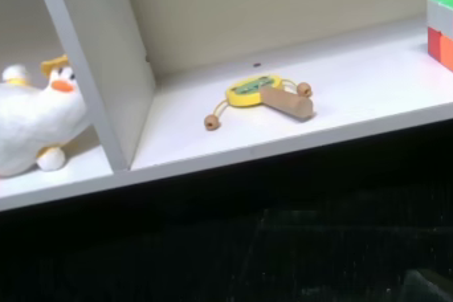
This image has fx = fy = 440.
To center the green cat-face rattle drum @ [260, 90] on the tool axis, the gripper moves 4.3 centimetres right and 6.6 centimetres down.
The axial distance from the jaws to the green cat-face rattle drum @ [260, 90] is 26.6 centimetres.
